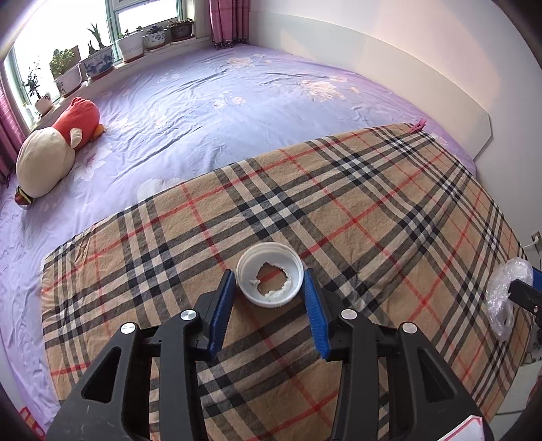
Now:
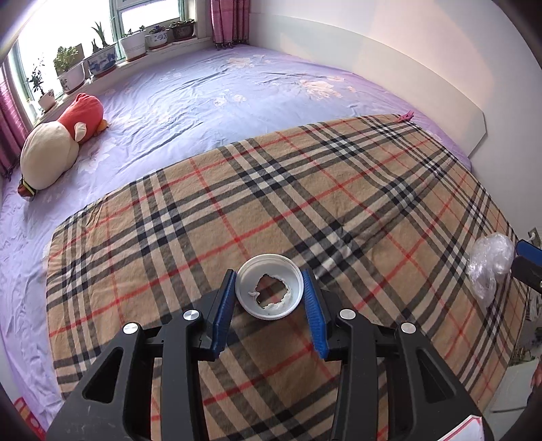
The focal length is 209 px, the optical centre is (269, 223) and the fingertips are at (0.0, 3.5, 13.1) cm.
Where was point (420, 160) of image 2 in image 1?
[437, 181]
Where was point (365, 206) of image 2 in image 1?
[381, 247]
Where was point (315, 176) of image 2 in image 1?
[326, 209]
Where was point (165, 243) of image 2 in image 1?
[158, 293]
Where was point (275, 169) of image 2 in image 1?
[280, 200]
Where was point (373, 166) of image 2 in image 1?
[389, 191]
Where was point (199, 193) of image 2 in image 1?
[193, 232]
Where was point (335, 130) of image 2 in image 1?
[346, 146]
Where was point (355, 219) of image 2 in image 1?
[371, 265]
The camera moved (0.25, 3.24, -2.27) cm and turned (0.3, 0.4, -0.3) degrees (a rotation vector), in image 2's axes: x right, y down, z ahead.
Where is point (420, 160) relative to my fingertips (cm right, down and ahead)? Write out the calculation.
Same point in image 1: (437, 181)
Lens distortion: too large to triangulate
Depth by eye ≈ 20.9 cm
Right of the camera ≈ 19.5 cm
Down from the camera ≈ -8.1 cm
From the fingertips = (right, down, depth) - fingertips = (19.5, -8.1, 20.9) - (0.0, 3.5, 13.1) = (19.5, -11.6, 7.8) cm
Would the fingertips close on that exact spot? no
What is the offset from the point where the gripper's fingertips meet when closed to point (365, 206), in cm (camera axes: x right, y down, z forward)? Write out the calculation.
Same point in image 1: (381, 247)
Lens distortion: too large to triangulate
Depth by eye ≈ 16.2 cm
Right of the camera ≈ 8.0 cm
Down from the camera ≈ -1.4 cm
From the fingertips = (right, down, depth) - fingertips = (8.0, -1.4, 16.2) - (0.0, 3.5, 13.1) = (8.0, -4.9, 3.1) cm
Would the fingertips close on that exact spot? no
